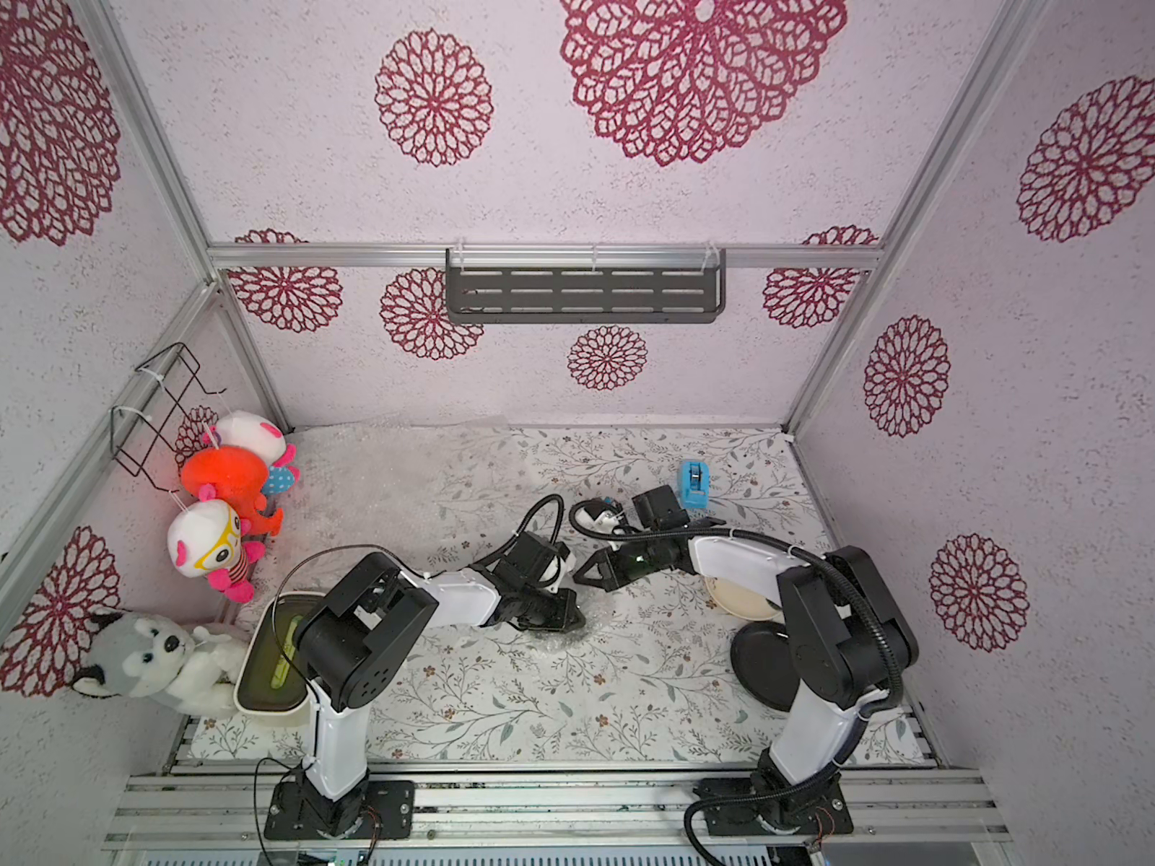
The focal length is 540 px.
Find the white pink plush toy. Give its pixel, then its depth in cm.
(254, 432), 96.1 cm
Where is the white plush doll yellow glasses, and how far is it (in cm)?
(204, 538), 81.4 cm
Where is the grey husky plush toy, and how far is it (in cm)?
(194, 671), 77.2 cm
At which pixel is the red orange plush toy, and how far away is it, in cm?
(233, 475), 91.2 cm
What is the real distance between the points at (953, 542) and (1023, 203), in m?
0.483
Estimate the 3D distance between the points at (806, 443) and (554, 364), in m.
0.626
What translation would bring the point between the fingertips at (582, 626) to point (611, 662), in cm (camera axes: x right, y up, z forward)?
4.4, -5.5, -2.5
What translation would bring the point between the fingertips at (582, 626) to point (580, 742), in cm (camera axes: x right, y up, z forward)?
-1.7, -14.9, -10.3
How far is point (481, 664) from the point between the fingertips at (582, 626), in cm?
18.4
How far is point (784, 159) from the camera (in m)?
0.846
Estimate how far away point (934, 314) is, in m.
0.873
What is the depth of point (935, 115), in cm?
80.2
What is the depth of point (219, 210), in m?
0.899
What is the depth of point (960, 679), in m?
0.816
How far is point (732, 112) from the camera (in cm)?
79.9
